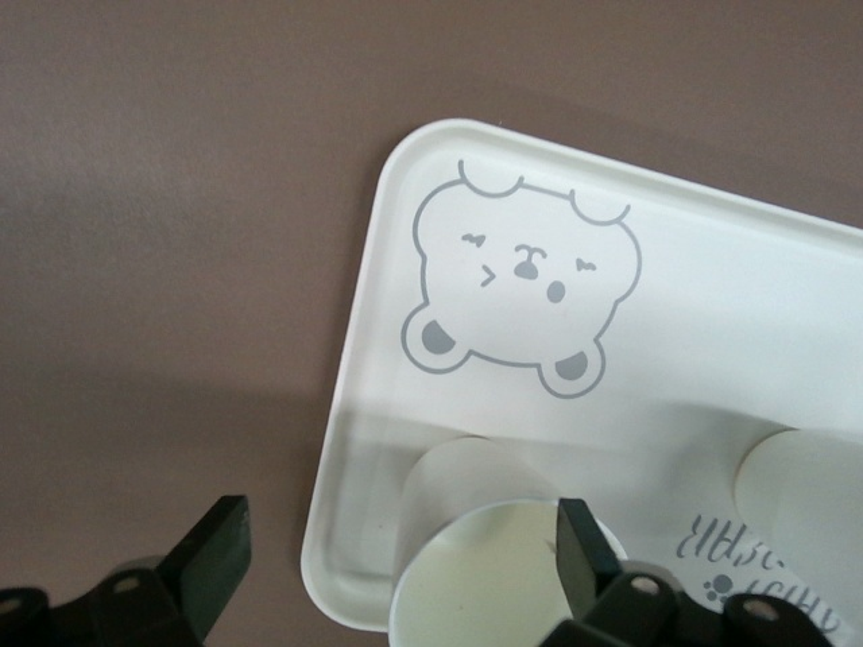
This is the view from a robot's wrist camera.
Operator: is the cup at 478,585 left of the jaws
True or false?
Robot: False
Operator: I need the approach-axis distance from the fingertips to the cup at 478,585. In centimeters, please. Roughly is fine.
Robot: Roughly 5 cm ahead of the tips.
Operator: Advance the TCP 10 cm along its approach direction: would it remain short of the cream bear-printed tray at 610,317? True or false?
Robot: False
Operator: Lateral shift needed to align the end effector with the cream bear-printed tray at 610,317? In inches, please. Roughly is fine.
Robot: Roughly 4 in right for the cream bear-printed tray at 610,317.
